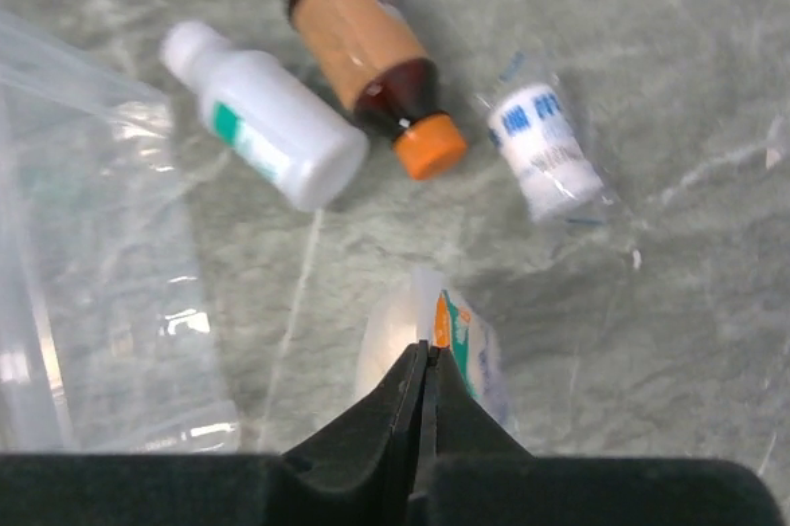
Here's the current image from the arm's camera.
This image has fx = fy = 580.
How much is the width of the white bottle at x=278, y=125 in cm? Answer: For the white bottle at x=278, y=125, the width is 4.1 cm.
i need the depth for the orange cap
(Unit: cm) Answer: From the viewpoint of this photo, the orange cap is 24.8 cm away.
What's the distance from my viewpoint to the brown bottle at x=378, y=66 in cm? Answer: In this image, the depth of the brown bottle at x=378, y=66 is roughly 24.3 cm.
